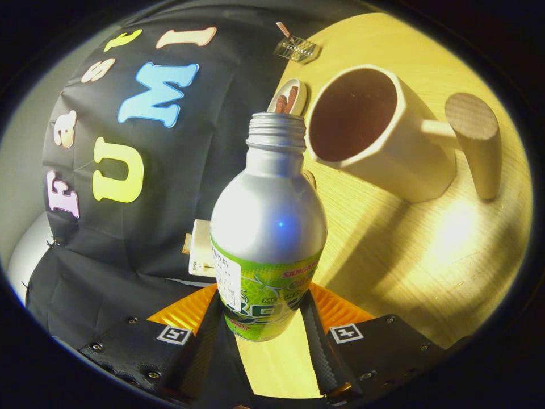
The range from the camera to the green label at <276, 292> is 8.8 centimetres.
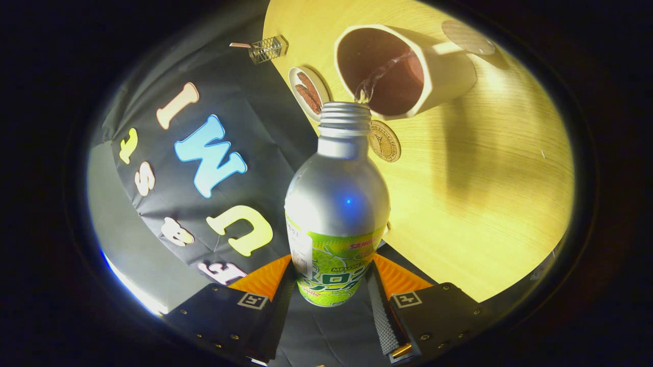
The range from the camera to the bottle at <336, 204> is 7.7 centimetres.
